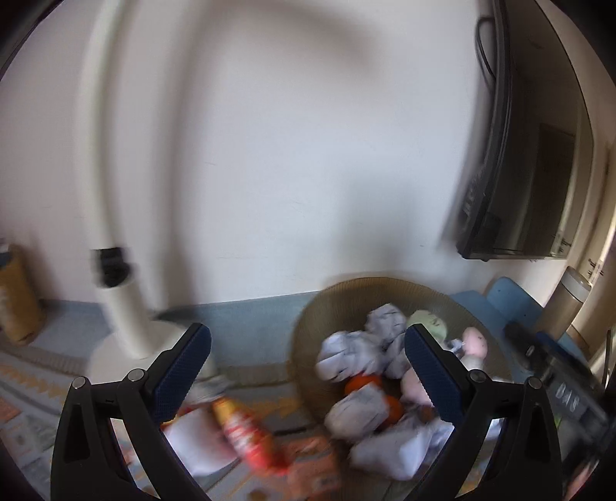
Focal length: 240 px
Who is nearer to the camera, the surface at (377,404) or the red snack packet @ (246,436)?
The red snack packet @ (246,436).
Say the depth of the surface at (328,152). In mm, please. Roughly is fine.
228 mm.
Distance of the surface at (283,172) from the lens? In mm, please. Roughly is fine.
228 mm.
From the camera's point of view, which is nearer: the surface at (377,232) or the surface at (205,108)?
The surface at (205,108).
Would you say the surface at (205,348) lies more than 40 mm from where the camera is? Reply YES or NO.
YES.
Does the surface at (393,344) lie beyond 500 mm of the camera? Reply YES or NO.
NO.
